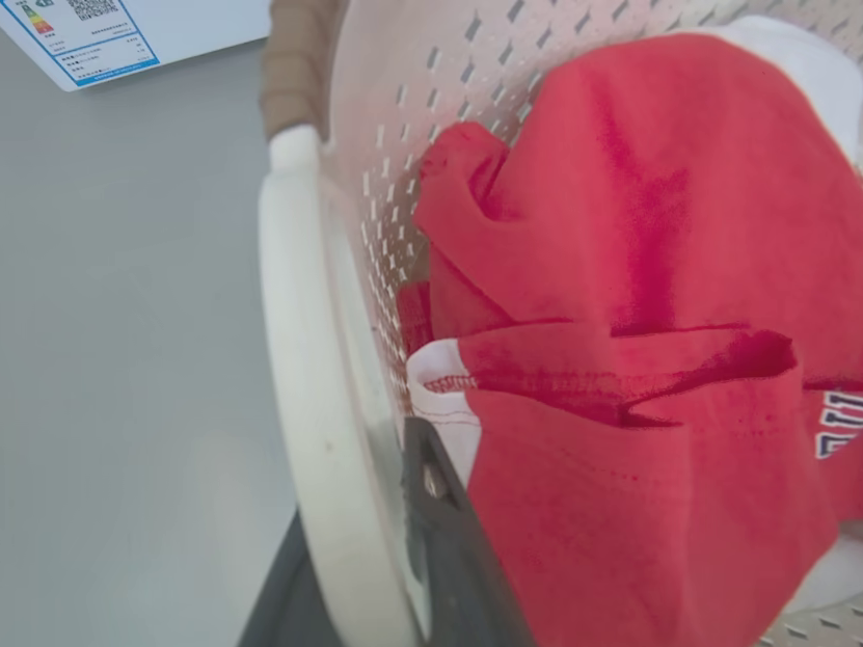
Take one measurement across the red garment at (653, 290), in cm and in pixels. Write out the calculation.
Actual span ≈ 17.2 cm
Endpoints: (560, 66), (784, 603)
Apparent span = √((784 - 560)² + (603 - 66)²) = 582 px
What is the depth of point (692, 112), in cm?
14.3
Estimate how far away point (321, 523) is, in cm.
6.4
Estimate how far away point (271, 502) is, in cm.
22.6
